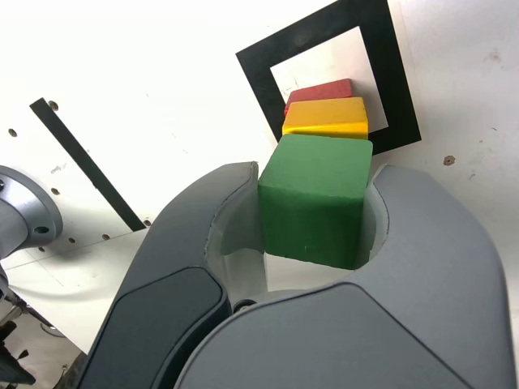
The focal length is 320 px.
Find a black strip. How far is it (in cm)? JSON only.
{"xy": [40, 107], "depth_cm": 27.5}
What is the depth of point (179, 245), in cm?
8.2
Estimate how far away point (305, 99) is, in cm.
20.2
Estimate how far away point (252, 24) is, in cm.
20.5
